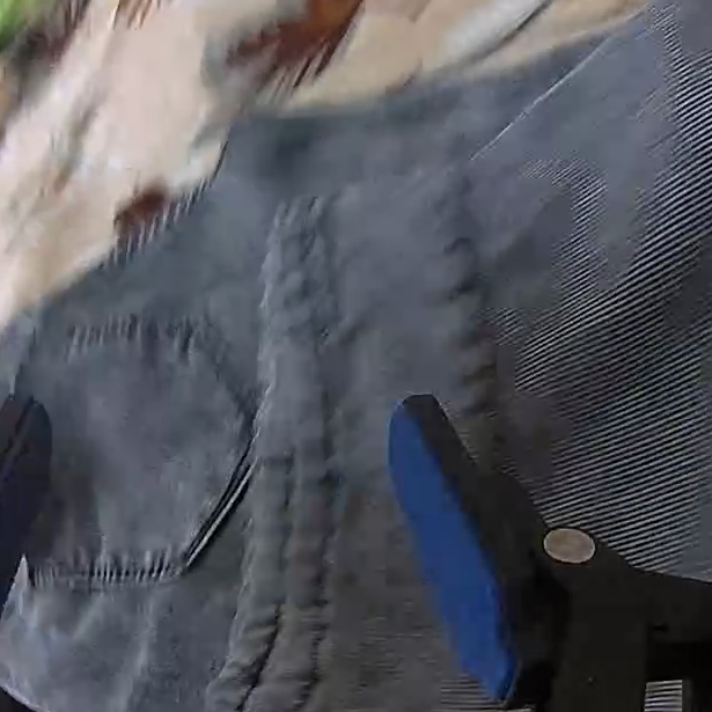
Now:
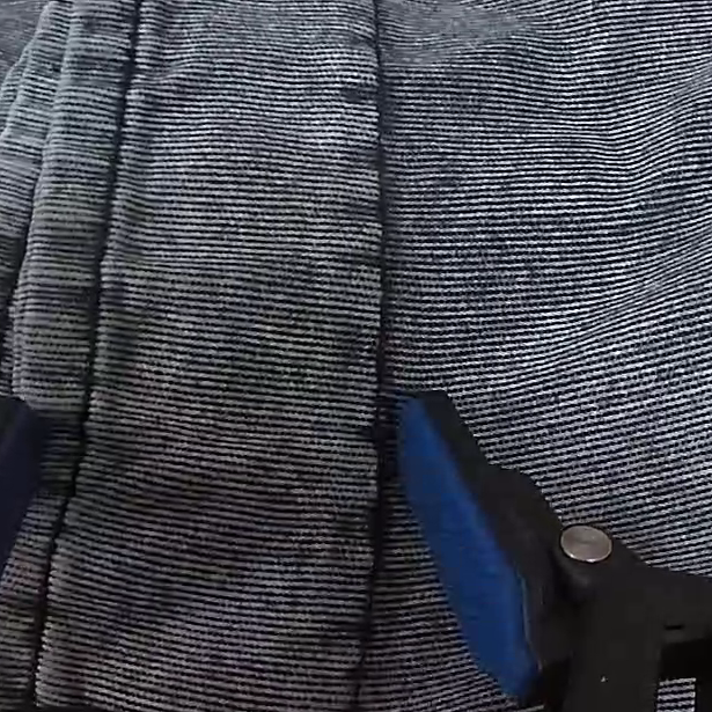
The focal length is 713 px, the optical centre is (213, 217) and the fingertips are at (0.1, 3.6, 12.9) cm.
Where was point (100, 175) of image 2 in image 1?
[320, 404]
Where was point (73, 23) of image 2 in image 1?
[282, 303]
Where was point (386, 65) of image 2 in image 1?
[477, 255]
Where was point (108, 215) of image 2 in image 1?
[329, 428]
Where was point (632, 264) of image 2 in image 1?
[686, 349]
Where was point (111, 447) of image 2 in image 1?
[347, 570]
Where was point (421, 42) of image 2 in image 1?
[499, 221]
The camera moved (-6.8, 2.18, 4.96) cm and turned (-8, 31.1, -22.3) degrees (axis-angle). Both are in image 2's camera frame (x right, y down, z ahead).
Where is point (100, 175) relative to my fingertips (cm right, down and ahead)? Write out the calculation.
Match in image 1: (320, 404)
Lens distortion: small
With the camera's turn undone = (320, 404) rotated by (8, -31.1, 22.3) degrees = (-139, 262)
Disparity in x = -139 - 100 = -239 px
Pixels from centre = -139 - 213 = -352 px
Depth = (focal length × move right - pixels from centre × move ahead) / disparity = (713 × (-6.8) - (-352) × 4.96) / (-239) = (-4848.4 - (-1745.92)) / (-239) = -3102.48 / (-239) = 13.0 cm
Right of the camera = (x - centre x) × depth / focal length = (100 - 213) × 13.0 / 713 = -2.1 cm
Down from the camera = (y - centre y) × depth / focal length = (175 - 217) × 13.0 / 713 = -0.8 cm
Offset = (right, down, depth) - fingertips = (-2.1, -0.8, 13.0) - (0.1, 3.6, 12.9) = (-2.2, -4.4, 0.1) cm
Between the fingers? no
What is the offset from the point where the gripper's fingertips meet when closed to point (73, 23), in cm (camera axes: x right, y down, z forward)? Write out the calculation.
Match in image 1: (282, 303)
Lens distortion: small
With the camera's turn undone = (282, 303) rotated by (8, -31.1, 22.3) degrees = (-140, 147)
Disparity in x = -140 - 73 = -213 px
Pixels from centre = -140 - 213 = -353 px
Depth = (focal length × move right - pixels from centre × move ahead) / disparity = (713 × (-6.8) - (-353) × 4.96) / (-213) = (-4848.4 - (-1750.88)) / (-213) = -3097.52 / (-213) = 14.5 cm
Right of the camera ≈ -3.0 cm
Down from the camera ≈ -4.1 cm
Offset = (right, down, depth) - fingertips = (-3.0, -4.1, 14.5) - (0.1, 3.6, 12.9) = (-3.1, -7.7, 1.6) cm
Between the fingers? no
